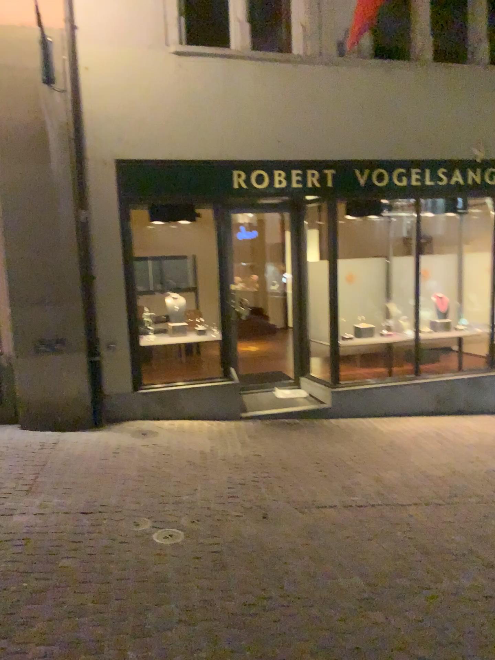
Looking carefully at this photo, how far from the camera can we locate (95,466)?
4531mm

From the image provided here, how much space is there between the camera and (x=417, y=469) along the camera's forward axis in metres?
4.82

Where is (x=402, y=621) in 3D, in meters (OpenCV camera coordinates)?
(0.76, 1.45, 2.67)

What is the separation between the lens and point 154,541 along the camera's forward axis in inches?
132

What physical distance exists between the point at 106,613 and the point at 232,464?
2.27 metres

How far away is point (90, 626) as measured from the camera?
2.50 meters

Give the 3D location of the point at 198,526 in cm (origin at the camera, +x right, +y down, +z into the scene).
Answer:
(-31, 133, 360)

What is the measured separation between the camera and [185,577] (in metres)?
2.96

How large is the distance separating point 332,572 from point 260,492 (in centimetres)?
118

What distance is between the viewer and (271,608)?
272 centimetres

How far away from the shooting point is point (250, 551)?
328 cm

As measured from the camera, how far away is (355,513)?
153 inches

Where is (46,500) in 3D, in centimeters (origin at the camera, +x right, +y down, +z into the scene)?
(-141, 125, 386)

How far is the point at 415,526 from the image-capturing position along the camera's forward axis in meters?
3.73
